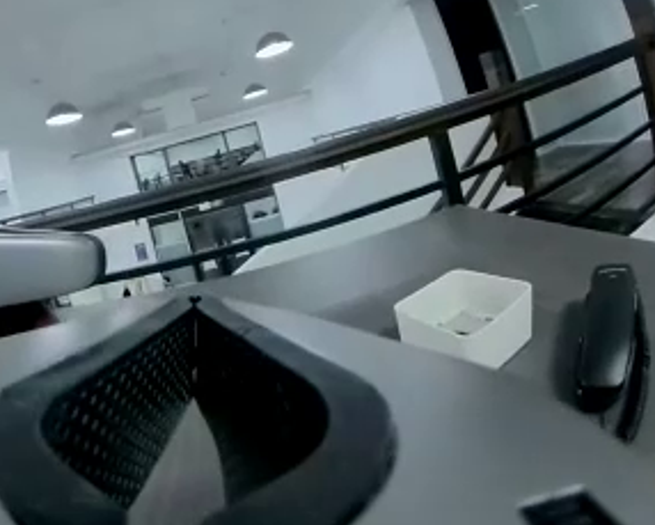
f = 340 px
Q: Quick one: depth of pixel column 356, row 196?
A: Estimated at 2.74m.
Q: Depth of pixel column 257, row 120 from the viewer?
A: Roughly 7.03m from the viewpoint.
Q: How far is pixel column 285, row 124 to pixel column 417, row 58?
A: I'd say 3.99m.
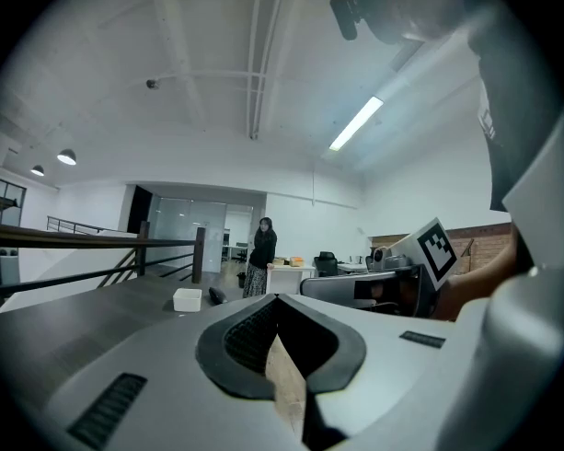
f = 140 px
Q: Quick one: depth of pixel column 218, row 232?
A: Estimated at 4.39m.
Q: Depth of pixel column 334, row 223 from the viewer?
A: Roughly 3.15m from the viewpoint.
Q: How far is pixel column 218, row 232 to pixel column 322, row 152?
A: I'd say 3.94m.
